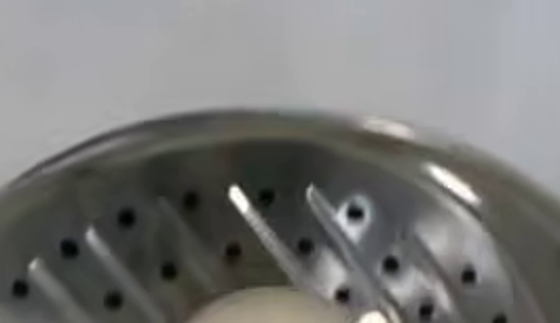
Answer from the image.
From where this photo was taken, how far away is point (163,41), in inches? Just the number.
15.6
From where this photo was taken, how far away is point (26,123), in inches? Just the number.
15.0
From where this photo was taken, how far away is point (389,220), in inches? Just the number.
10.6
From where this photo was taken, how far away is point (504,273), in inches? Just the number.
11.0
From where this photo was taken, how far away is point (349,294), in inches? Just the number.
10.6
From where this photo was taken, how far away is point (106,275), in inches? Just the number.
9.8
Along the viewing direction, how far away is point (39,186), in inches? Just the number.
6.9
